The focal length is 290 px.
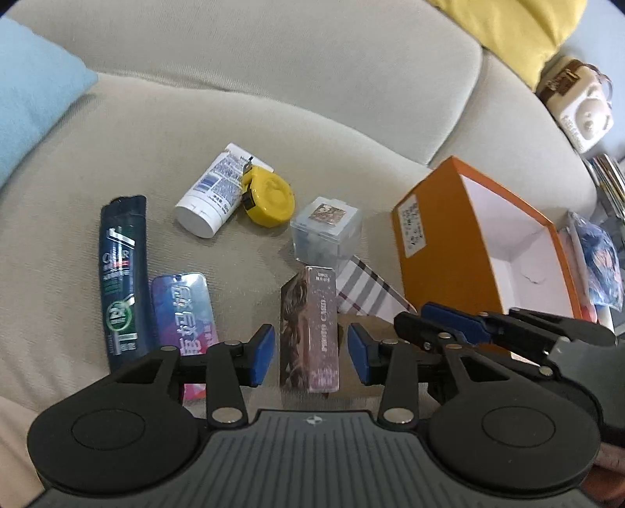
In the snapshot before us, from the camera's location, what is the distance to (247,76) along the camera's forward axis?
373 millimetres

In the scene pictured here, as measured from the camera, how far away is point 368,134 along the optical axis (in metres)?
0.477

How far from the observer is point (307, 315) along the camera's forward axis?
0.611 ft

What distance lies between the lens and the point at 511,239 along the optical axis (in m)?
0.408

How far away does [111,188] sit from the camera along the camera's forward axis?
20.7 centimetres

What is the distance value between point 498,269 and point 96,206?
1.776 feet

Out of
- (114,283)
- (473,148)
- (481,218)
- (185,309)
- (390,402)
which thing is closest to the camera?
(390,402)

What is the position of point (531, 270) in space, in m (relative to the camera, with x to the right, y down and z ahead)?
(0.360, 0.018, 0.401)

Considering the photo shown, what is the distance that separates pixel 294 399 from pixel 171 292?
12.1 centimetres

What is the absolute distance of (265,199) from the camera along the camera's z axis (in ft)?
0.795

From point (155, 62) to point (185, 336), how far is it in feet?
1.345

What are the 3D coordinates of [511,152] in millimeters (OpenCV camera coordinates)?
(455, -254, 549)

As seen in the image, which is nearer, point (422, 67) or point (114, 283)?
point (114, 283)

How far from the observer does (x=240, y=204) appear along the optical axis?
0.849 ft

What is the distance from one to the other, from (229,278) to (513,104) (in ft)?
2.180

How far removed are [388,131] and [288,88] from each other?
0.642 ft

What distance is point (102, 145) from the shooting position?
8.57 inches

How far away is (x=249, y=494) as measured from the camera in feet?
0.123

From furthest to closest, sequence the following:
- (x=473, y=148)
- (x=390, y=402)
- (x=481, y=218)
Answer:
(x=473, y=148)
(x=481, y=218)
(x=390, y=402)

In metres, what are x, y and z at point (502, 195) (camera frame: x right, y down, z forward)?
(0.234, -0.083, 0.314)

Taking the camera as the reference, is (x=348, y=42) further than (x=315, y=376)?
Yes

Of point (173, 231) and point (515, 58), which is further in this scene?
point (515, 58)

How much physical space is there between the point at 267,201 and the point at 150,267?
0.112 meters
